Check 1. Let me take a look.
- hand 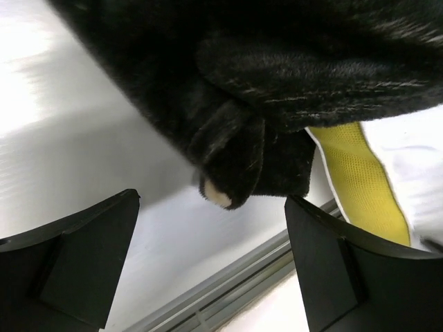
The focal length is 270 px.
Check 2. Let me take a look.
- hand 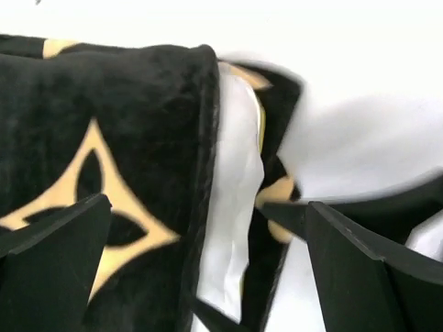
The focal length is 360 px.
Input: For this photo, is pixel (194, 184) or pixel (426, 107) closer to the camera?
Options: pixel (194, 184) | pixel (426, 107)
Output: pixel (194, 184)
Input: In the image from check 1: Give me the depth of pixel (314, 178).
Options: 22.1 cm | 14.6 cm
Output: 22.1 cm
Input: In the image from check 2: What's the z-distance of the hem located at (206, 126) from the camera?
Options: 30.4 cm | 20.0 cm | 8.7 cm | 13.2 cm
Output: 30.4 cm
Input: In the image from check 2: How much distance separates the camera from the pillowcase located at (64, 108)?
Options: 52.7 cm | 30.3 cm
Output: 30.3 cm
